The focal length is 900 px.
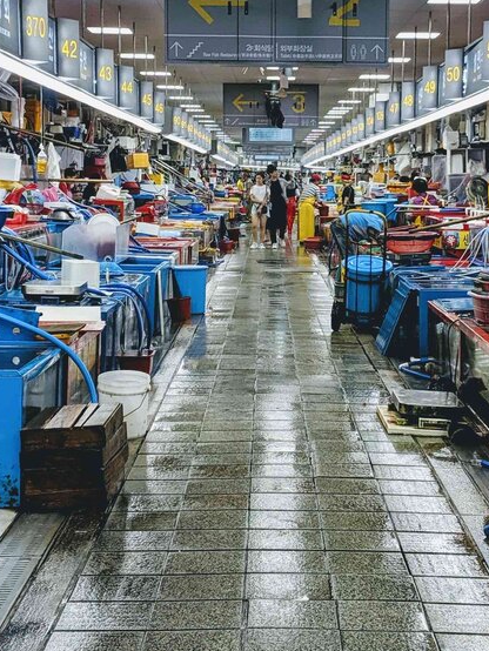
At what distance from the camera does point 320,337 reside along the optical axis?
31.8ft

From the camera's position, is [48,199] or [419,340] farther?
[48,199]

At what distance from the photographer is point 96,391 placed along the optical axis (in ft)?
18.6

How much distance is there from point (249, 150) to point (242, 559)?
47.7 m

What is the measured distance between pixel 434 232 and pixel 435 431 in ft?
14.8

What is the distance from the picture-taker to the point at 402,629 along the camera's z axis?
3.50 meters

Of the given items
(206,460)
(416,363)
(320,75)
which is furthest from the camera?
(320,75)

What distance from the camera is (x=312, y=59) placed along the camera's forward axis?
29.3 ft

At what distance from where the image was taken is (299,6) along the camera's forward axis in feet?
28.2

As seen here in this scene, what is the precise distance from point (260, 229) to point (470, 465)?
22496 mm

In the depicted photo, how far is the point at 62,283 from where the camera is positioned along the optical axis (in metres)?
5.82

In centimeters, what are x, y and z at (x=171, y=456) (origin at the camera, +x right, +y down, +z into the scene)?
(-44, 76, 557)

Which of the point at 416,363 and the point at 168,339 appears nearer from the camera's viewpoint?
the point at 416,363

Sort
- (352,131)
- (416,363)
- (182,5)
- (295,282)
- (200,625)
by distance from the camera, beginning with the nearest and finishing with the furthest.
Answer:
(200,625) < (416,363) < (182,5) < (295,282) < (352,131)

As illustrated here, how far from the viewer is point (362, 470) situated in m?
5.29

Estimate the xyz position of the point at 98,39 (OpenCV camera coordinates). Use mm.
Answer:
(-2521, -4924, 15005)

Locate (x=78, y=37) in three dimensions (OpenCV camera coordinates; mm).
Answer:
(-1907, -3305, 9991)

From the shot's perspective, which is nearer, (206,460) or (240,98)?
(206,460)

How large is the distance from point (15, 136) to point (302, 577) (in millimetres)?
9004

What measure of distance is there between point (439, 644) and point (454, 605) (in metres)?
0.32

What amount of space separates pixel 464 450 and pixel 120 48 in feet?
38.3

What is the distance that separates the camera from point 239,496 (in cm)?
488

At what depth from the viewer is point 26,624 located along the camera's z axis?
11.6 feet
